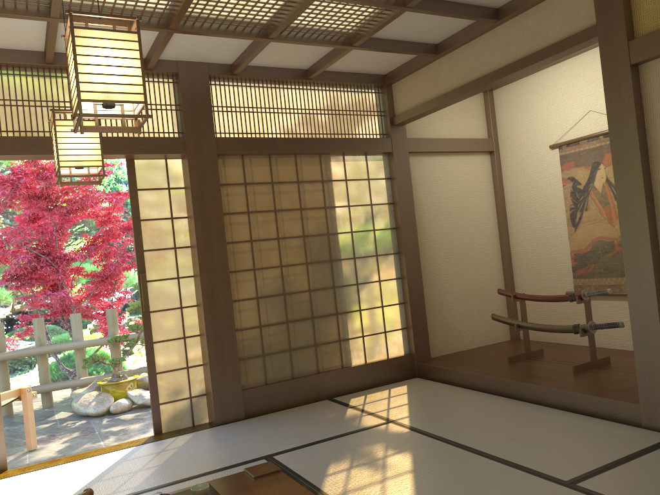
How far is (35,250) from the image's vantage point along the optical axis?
272 inches

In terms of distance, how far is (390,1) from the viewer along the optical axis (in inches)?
151

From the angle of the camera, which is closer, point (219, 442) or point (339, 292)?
point (219, 442)

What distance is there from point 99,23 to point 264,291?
3.23m

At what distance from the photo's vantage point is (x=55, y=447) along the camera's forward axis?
4883 millimetres

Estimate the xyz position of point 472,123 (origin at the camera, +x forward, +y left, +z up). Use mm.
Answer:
(6254, -1555, 1358)

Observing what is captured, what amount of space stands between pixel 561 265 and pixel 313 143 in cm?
277

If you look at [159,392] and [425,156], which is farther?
[425,156]

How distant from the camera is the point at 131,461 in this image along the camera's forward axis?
3969mm

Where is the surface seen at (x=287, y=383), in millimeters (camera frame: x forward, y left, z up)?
(4994, 375, -1191)

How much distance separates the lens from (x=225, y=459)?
3798mm

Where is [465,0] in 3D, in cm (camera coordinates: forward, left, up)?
(410, -97, 177)

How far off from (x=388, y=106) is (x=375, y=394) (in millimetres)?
2763

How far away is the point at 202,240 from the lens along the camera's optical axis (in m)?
4.67

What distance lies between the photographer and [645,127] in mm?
3471

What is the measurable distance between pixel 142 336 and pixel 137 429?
196cm

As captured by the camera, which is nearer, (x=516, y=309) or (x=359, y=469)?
(x=359, y=469)

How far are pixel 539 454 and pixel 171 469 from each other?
2293 millimetres

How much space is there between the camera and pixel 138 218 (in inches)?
182

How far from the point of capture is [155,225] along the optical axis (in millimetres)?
4705

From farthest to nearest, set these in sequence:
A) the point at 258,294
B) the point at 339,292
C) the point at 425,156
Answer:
the point at 425,156 > the point at 339,292 > the point at 258,294

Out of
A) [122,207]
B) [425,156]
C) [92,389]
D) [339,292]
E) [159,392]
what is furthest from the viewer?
[122,207]

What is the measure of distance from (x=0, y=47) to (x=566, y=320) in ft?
17.9
